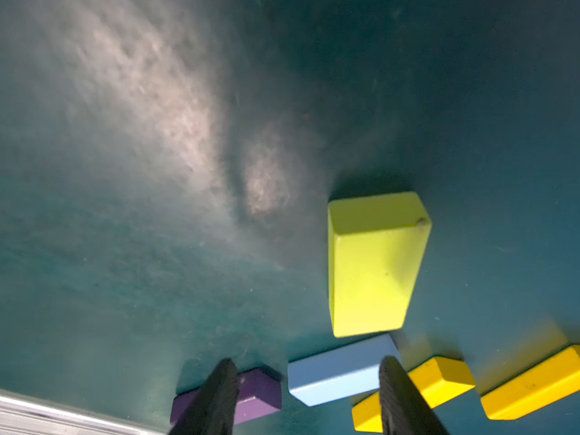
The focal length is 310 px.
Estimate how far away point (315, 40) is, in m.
0.070
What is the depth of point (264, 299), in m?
0.136
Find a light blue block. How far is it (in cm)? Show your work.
Position in the image: (333, 375)
Edge pixels: (336, 349), (351, 395)
Span in pixels = √((351 - 336)² + (395 - 349)²) = 48 px
True span ≈ 2.7 cm
Depth = focal length · true span / span in pixels = 310 · 2.7 / 48 = 17.4 cm
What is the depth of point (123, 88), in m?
0.073
